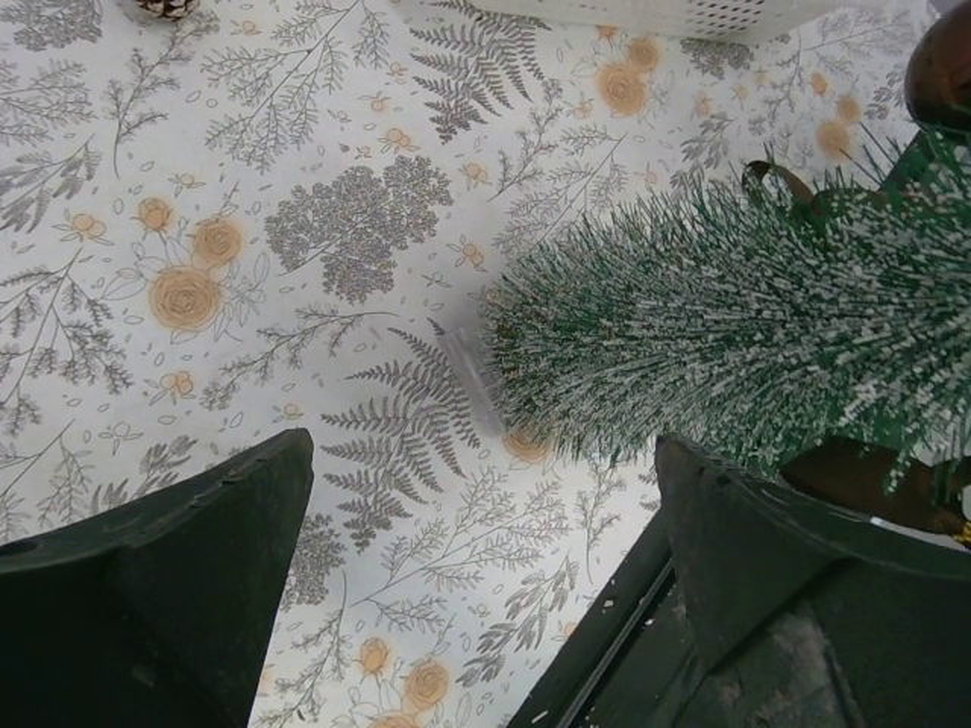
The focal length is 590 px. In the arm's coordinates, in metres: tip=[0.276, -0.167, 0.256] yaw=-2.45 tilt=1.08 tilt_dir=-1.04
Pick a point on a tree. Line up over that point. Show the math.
Tree: pixel (756, 326)
Where the gripper would land: (370, 466)
Offset right in the picture ≈ 0.085 m
Offset up in the picture ≈ 0.038 m
Picture right, in the arm's axes = (cos(yaw), sin(yaw)) = (cos(-2.45), sin(-2.45)) = (-0.770, -0.638)
Picture up, in the arm's axes = (-sin(yaw), cos(yaw)) = (0.638, -0.770)
Move = offset right × picture right + offset up × picture up = 0.085 × (-0.770, -0.638) + 0.038 × (0.638, -0.770) = (-0.041, -0.083) m
Goal = tip + move = (0.276, -0.167) + (-0.041, -0.083) = (0.235, -0.250) m
Distance to move = √((-0.041)² + (-0.083)²) = 0.093 m
Lined up before moving (within 0.02 m)? 0.093 ≥ 0.02, so no
